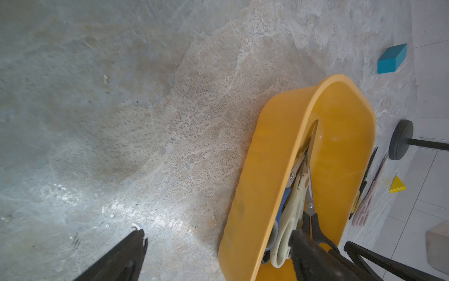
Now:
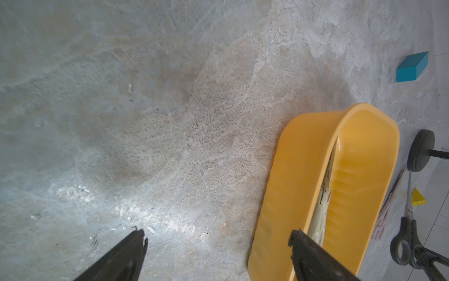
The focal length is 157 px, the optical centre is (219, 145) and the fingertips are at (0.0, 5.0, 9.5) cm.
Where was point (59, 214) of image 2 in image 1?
[33, 215]
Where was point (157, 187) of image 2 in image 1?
[140, 183]
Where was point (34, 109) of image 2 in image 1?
out of view
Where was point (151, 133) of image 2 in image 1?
[131, 126]
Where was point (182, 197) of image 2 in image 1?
[167, 192]
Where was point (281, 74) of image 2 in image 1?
[266, 66]
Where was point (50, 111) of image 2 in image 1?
[16, 105]
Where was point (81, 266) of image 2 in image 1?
[61, 267]
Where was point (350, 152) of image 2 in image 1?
[330, 139]
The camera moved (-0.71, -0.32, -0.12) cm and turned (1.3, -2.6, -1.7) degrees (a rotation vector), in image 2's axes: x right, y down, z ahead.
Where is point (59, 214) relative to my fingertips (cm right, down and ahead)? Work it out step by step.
Match in image 1: (33, 215)
Lens distortion: small
Corrected for the turn = (33, 215) rotated by (-1.3, 2.6, 1.7) degrees = (46, 210)
Disparity in x = 46 - 59 = -13 px
Pixels from centre = 46 - 219 = -173 px
Depth = (focal length × move right - pixels from centre × move ahead) / disparity = (157 × (-0.71) - (-173) × (-0.12)) / (-13) = (-111.47 - 20.76) / (-13) = -132.23 / (-13) = 10.2 cm
Right of the camera ≈ -10.5 cm
Down from the camera ≈ 4.2 cm
From the fingertips = (right, down, depth) - fingertips = (-10.5, 4.2, 10.2) - (0.0, 5.0, 9.5) = (-10.5, -0.8, 0.7) cm
Between the fingers? no
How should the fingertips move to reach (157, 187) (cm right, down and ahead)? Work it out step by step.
Match in image 1: (140, 183)
Lens distortion: small, but non-square pixels can throw off triangulation
Depth by eye ≈ 13.1 cm
Right of the camera ≈ -5.2 cm
Down from the camera ≈ 3.3 cm
From the fingertips = (right, down, depth) - fingertips = (-5.2, 3.3, 13.1) - (0.0, 5.0, 9.5) = (-5.2, -1.7, 3.6) cm
Between the fingers? no
